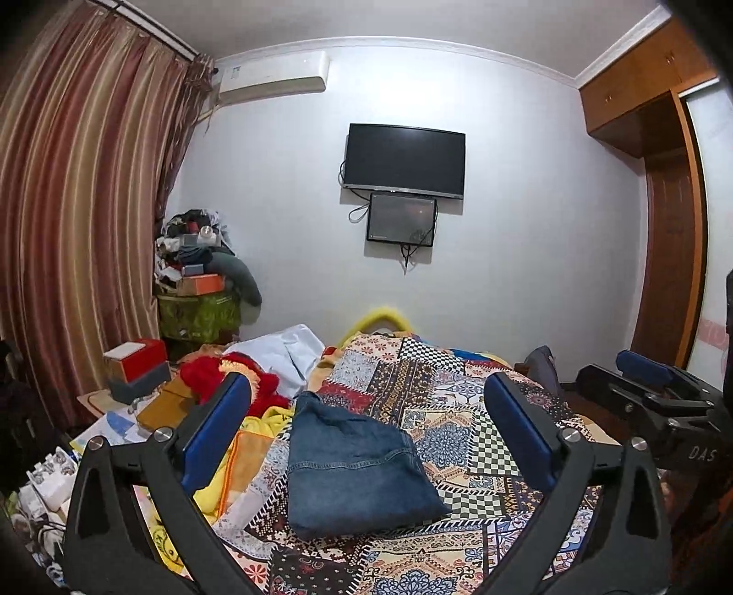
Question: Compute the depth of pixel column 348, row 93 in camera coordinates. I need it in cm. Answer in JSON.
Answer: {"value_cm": 160}

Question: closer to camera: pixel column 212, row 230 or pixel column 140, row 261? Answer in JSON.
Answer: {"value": "pixel column 140, row 261"}

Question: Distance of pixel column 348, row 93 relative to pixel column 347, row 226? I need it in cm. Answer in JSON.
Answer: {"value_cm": 98}

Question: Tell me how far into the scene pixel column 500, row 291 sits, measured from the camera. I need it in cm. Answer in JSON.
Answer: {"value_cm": 173}

